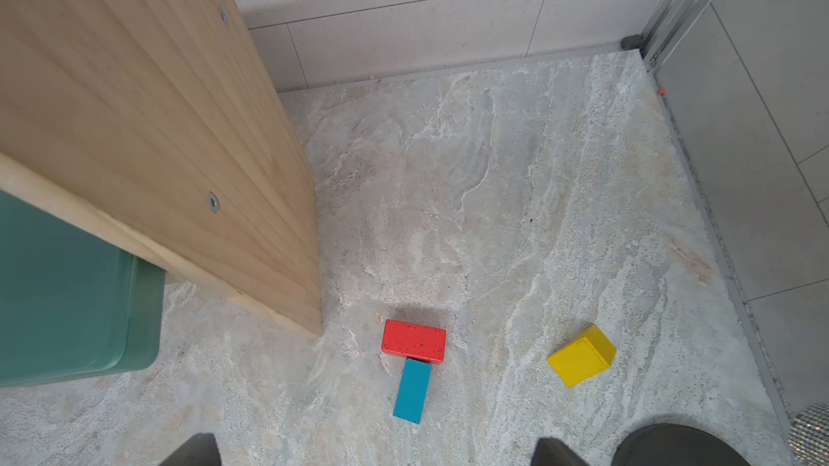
**Question:** Distance the end effector must still advance to draw even with the blue block at column 412, row 392? Answer in cm.
**Answer:** about 15.8 centimeters

**Question:** Check which is nearer my gripper tips — the yellow block at column 586, row 357 or the red block at column 412, row 341.
**Answer:** the red block

**Question:** Should the end effector go left or right so it's aligned with the blue block at column 412, row 392?
**Answer:** right

